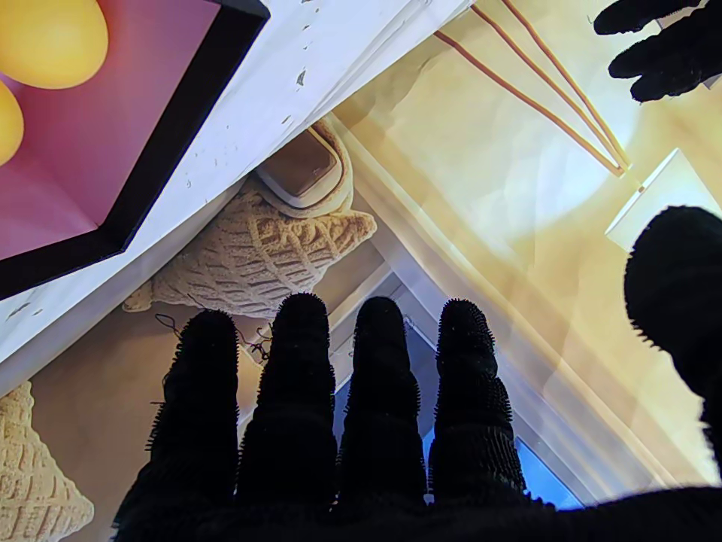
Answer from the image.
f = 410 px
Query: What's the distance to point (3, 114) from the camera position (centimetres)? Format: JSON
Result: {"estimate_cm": 13.7}
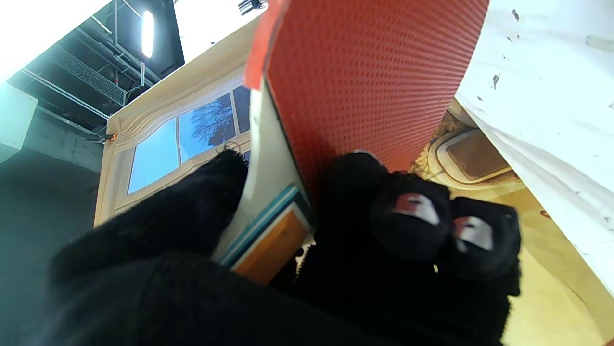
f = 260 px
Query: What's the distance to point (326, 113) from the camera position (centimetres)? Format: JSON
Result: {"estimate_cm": 8.8}
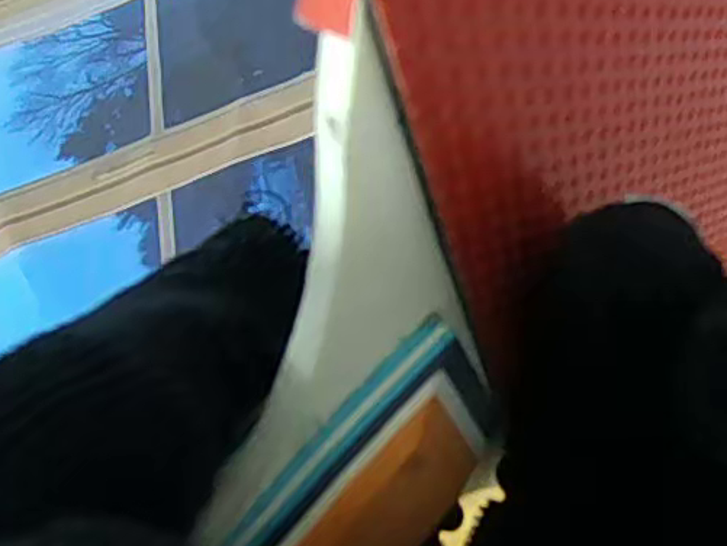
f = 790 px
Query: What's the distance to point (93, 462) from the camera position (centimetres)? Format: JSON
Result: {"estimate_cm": 6.8}
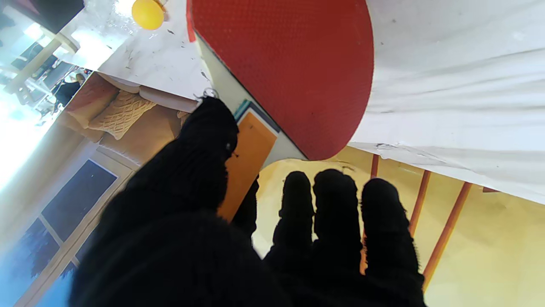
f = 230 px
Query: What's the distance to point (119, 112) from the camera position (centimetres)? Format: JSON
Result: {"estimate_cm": 86.7}
